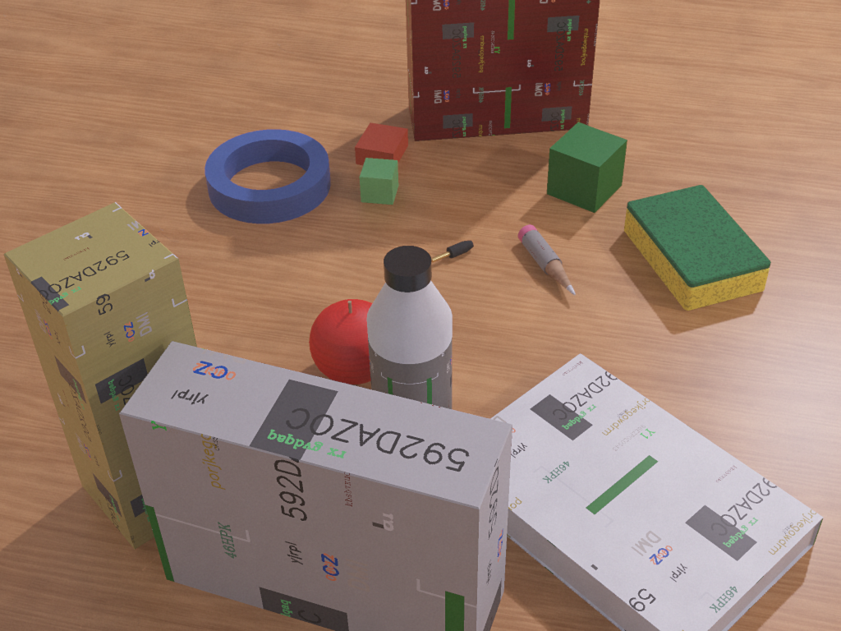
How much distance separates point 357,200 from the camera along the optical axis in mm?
1030

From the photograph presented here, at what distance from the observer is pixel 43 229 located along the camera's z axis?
1.008 meters

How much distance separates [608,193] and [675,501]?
35.6 cm

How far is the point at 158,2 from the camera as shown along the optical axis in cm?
130.6

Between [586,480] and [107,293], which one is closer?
[107,293]

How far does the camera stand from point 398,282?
2.357 feet

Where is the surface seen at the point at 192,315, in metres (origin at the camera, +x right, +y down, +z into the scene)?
(-0.180, 0.000, 0.923)

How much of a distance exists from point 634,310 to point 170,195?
1.387 ft

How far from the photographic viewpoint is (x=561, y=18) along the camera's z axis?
3.354ft

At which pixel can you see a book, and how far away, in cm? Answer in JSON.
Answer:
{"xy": [643, 507], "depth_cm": 73.9}

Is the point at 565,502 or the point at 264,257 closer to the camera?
the point at 565,502

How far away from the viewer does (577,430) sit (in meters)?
0.788

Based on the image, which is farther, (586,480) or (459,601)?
(586,480)

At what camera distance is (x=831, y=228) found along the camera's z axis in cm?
98.8

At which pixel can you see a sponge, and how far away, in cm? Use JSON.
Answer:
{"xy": [696, 247], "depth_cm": 92.5}

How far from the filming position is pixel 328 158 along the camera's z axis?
3.400 ft

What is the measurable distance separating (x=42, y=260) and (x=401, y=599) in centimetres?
27.8

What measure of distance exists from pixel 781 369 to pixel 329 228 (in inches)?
15.28

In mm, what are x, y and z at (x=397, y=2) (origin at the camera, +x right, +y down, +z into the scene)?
(-26, -346, 1294)
